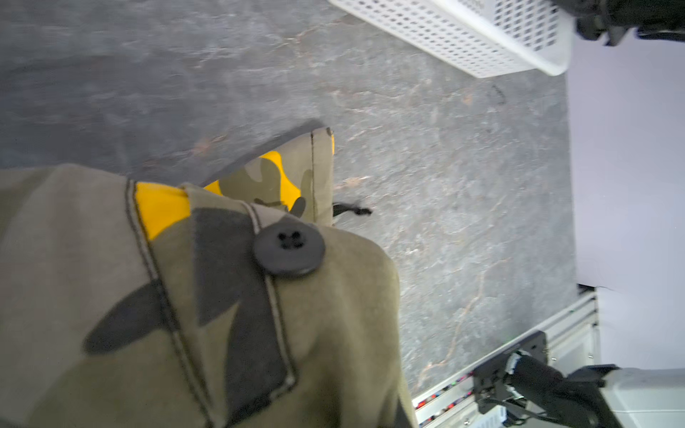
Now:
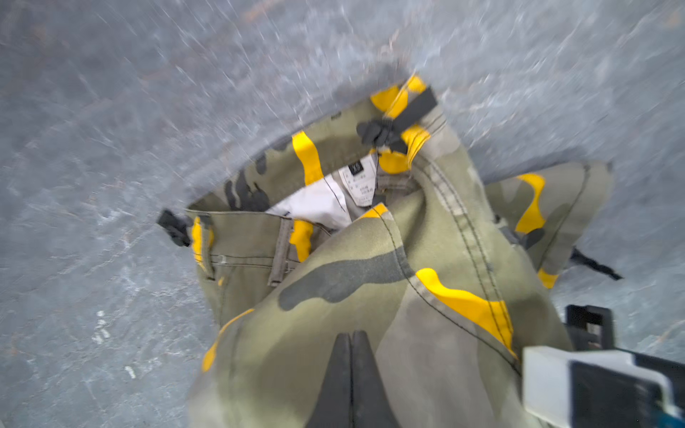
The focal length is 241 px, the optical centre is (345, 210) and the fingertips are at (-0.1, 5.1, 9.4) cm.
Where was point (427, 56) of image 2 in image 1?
[326, 60]
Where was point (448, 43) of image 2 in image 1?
[341, 57]
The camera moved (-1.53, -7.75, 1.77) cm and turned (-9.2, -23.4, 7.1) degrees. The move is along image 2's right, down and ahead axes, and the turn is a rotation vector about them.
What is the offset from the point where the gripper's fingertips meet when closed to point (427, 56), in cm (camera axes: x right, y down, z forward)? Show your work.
In image 1: (326, 60)
Lens distortion: small
Corrected for the turn = (326, 60) rotated by (9.2, 23.4, -7.1) degrees = (406, -10)
Parallax in y = -10 - 56 = -66 px
Pixels from centre = -10 - 210 = -220 px
Depth = (focal length * move down - pixels from centre * move ahead) / parallax = (241 * (-7.75) - (-220) * 1.77) / (-66) = (-1867.75 - (-389.4)) / (-66) = -1478.35 / (-66) = 22.4 cm
Right of the camera: about 7.7 cm
Down from the camera: about -13.4 cm
Offset = (right, down, depth) - fingertips = (7.7, -13.4, 22.4) - (-0.1, 5.1, 9.4) = (7.8, -18.5, 13.0) cm
Between the fingers? no
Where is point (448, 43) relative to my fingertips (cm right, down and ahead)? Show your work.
In image 1: (341, 57)
Lens distortion: small
Corrected for the turn = (341, 57) rotated by (9.2, 23.4, -7.1) degrees = (424, -23)
Parallax in y = -23 - 43 = -66 px
Pixels from centre = -23 - 210 = -233 px
Depth = (focal length * move down - pixels from centre * move ahead) / parallax = (241 * (-7.75) - (-233) * 1.77) / (-66) = (-1867.75 - (-412.41)) / (-66) = -1455.34 / (-66) = 22.1 cm
Right of the camera: about 9.5 cm
Down from the camera: about -14.3 cm
Offset = (right, down, depth) - fingertips = (9.5, -14.3, 22.1) - (-0.1, 5.1, 9.4) = (9.6, -19.4, 12.7) cm
Between the fingers? no
